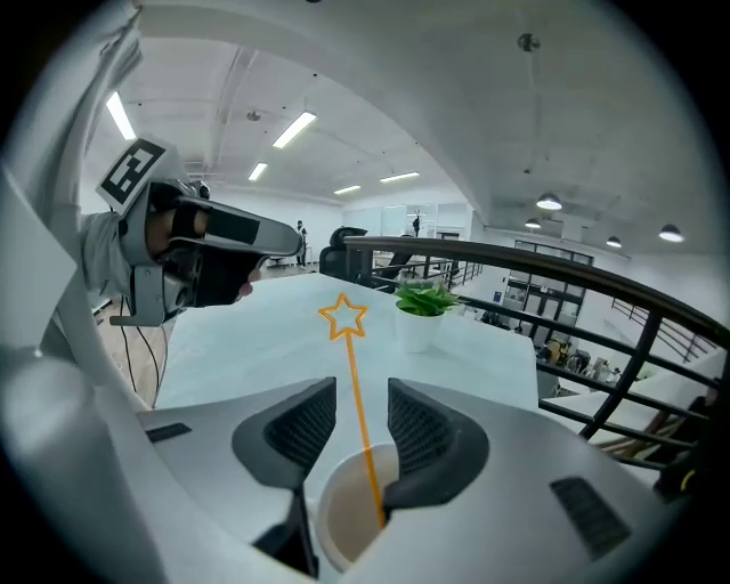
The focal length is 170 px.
Operator: Let me check the distance from the point at <283, 151> to the point at <491, 164>.
A) 265.3 cm
B) 147.9 cm
C) 82.4 cm
D) 476.1 cm
Robot: D
Operator: Please tell me the depth of the point at <400, 305> as seen from the camera.
A) 35.5 cm
B) 19.6 cm
Robot: A
Operator: Is the point at <334, 152> nearer to the point the photo was taken from than the point at <232, 383>?
A) No
B) Yes
Robot: A
Operator: How distant is the point at <400, 305> from the point at <334, 152>?
A) 319.3 cm
B) 214.9 cm
C) 144.7 cm
D) 474.3 cm
Robot: D
Operator: How far into the scene is the point at <453, 251>, counting from the camera?
A) 127.0 cm
B) 33.2 cm
C) 17.0 cm
D) 64.9 cm
Robot: D
